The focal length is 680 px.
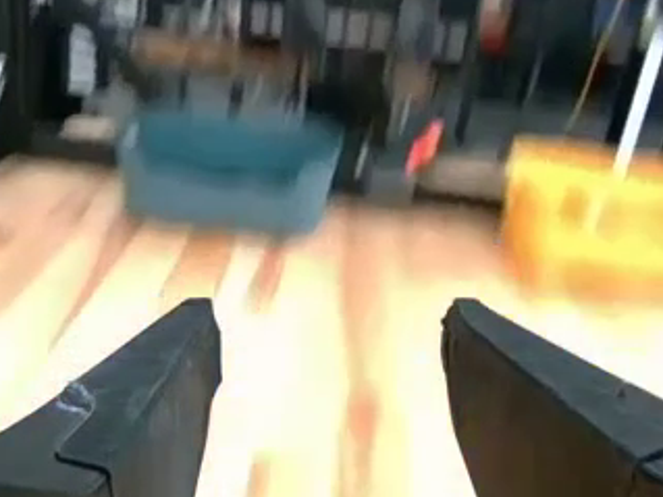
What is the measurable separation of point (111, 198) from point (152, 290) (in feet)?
0.648

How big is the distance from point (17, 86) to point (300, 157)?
0.309m

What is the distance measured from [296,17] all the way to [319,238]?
8.11 inches

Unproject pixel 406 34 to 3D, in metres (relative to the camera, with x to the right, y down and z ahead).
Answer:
(0.058, -0.170, 0.534)

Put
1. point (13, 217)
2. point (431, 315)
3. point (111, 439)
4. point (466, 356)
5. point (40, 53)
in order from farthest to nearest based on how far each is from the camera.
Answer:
point (40, 53)
point (13, 217)
point (431, 315)
point (466, 356)
point (111, 439)

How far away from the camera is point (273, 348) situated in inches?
17.65

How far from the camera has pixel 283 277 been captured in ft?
1.795

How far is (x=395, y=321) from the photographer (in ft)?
1.665

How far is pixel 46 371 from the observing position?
0.386m

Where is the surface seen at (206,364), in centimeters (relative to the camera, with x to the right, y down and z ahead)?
(-1.8, 1.6, 9.4)

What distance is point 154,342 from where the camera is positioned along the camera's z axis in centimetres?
8.6

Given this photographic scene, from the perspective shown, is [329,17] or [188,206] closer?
[329,17]

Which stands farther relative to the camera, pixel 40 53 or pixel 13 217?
pixel 40 53

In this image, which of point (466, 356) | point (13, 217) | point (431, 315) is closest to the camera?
point (466, 356)

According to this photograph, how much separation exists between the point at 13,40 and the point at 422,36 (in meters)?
0.421

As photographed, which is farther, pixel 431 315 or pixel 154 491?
pixel 431 315

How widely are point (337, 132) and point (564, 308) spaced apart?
281mm

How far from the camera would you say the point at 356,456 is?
0.364m

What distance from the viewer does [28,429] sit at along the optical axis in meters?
0.063

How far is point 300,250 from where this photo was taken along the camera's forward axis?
23.87 inches

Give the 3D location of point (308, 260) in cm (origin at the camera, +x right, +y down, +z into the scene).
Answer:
(-2.1, 1.0, 58.4)

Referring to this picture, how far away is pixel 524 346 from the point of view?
0.090 m

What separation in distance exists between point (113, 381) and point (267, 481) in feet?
0.916
